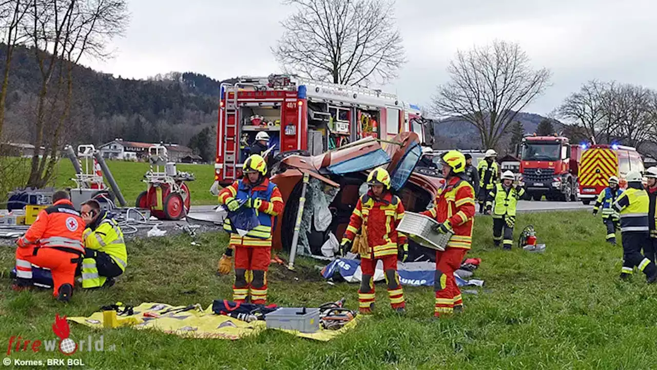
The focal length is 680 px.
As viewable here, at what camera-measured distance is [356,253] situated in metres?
7.56

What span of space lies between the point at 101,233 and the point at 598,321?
211 inches

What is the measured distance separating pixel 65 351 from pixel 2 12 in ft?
54.4

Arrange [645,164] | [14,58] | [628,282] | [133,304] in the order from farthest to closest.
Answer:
[645,164] > [14,58] > [628,282] > [133,304]

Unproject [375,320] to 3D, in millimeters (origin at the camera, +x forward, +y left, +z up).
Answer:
(6531, -453, -1297)

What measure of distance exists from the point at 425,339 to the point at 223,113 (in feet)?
32.6

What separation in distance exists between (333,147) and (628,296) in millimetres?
7831

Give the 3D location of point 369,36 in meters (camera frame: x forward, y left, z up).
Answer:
(29.11, -1.74, 6.32)

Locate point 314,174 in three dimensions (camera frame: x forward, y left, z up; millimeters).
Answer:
(10703, 213, 165)

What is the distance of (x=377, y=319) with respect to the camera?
6621mm

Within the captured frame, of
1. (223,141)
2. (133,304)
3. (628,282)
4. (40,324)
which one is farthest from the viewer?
(223,141)

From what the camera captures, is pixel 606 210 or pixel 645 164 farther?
pixel 645 164

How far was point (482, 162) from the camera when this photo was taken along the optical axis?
15805mm

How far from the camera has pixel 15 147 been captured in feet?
64.7

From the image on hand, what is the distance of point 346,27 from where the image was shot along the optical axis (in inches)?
1137

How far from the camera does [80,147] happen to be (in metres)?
13.3

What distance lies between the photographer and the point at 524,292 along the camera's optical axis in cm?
909

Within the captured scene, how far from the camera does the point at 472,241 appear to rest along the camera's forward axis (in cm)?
1426

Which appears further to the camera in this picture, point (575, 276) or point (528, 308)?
point (575, 276)

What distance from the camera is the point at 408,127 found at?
58.3ft

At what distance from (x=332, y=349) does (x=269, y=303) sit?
2670mm

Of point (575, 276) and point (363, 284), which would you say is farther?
point (575, 276)

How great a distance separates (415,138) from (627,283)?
12.9ft
